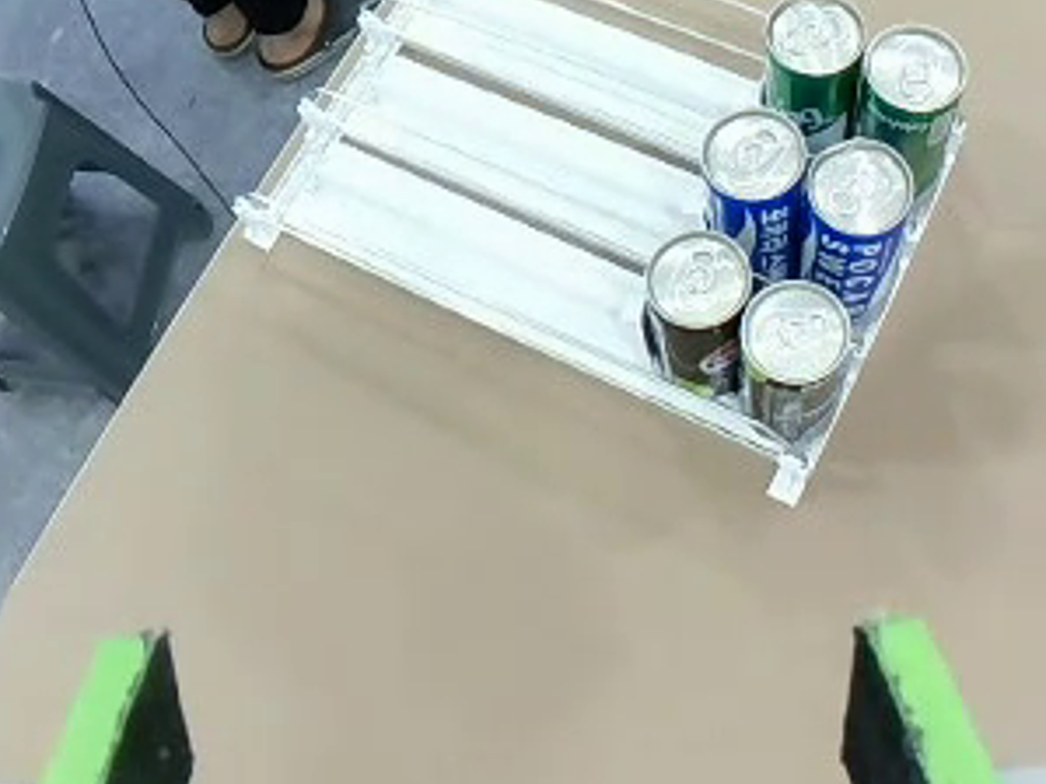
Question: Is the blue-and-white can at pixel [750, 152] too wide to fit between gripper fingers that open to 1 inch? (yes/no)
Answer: Yes

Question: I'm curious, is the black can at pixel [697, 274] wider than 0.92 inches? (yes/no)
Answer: Yes

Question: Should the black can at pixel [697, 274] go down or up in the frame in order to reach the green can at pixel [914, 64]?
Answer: Up

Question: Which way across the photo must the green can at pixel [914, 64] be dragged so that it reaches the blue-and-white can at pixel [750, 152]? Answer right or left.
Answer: Left

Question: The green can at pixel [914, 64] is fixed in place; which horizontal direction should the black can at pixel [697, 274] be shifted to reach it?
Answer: Right

